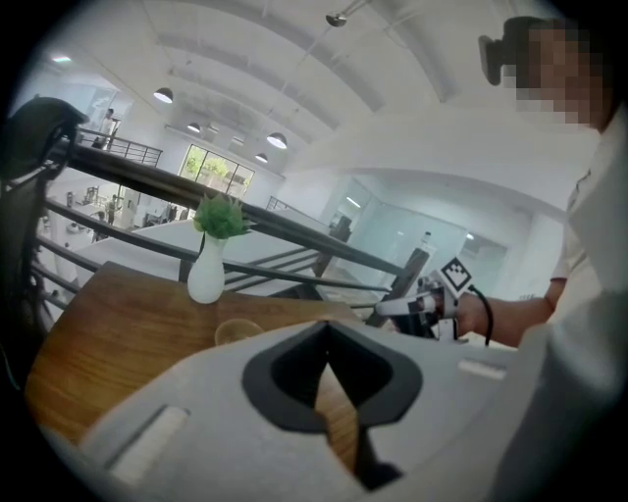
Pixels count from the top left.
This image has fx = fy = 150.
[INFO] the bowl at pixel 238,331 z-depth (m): 0.34
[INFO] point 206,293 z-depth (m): 0.35
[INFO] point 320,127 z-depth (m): 3.80
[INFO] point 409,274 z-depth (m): 1.50
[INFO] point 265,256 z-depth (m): 2.20
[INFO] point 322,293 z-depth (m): 2.47
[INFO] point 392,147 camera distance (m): 2.04
